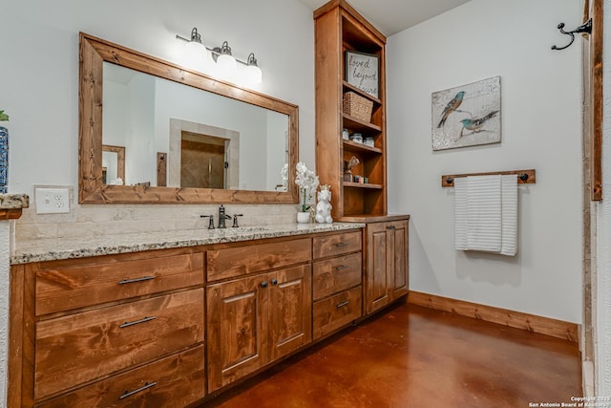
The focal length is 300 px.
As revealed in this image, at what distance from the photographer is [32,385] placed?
1.00m

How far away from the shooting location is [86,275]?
111 centimetres

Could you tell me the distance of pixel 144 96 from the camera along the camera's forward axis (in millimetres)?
1760

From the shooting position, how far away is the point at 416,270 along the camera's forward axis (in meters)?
3.06

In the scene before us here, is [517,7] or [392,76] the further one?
[392,76]

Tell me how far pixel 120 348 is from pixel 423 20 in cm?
357

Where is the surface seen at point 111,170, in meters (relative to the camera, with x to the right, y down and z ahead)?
(-1.04, -0.18, 1.62)

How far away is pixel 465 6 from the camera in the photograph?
9.11 feet

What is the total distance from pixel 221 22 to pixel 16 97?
4.35ft

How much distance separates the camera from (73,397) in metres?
1.09

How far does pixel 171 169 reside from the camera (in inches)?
73.4

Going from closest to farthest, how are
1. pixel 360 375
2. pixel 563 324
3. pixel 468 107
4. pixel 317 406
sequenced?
pixel 317 406 → pixel 360 375 → pixel 563 324 → pixel 468 107

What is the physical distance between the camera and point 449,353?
2.05 meters

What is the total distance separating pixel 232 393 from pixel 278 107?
201 centimetres

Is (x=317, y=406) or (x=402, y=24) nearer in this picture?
(x=317, y=406)

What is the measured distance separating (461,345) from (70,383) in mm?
2270

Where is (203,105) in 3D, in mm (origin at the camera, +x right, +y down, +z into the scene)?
(-685, -663, 2033)

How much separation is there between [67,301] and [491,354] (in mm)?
2398

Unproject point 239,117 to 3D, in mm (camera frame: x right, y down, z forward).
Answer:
(-492, -644, 2236)

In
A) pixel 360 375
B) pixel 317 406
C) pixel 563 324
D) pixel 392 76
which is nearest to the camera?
pixel 317 406

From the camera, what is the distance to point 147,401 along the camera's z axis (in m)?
1.25

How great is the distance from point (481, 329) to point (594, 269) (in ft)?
4.57

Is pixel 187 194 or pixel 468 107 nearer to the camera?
pixel 187 194
